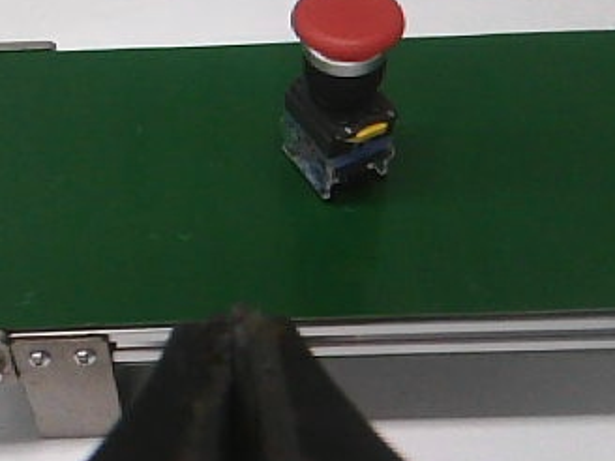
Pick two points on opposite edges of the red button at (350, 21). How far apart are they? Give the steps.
Physical span ~ 3.6 cm
Opposite edges: (293, 21), (404, 21)
Apparent span = 404 - 293 = 111 px
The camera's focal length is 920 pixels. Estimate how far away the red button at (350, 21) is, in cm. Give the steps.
Distance from the camera = focal length * physical span / apparent span = 920 * 3.6 / 111 = 29.8 cm
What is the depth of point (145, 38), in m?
0.53
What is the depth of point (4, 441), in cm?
36.0
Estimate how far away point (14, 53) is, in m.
0.41
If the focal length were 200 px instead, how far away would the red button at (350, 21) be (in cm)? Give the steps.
Distance from the camera = focal length * physical span / apparent span = 200 * 3.6 / 111 = 6.5 cm
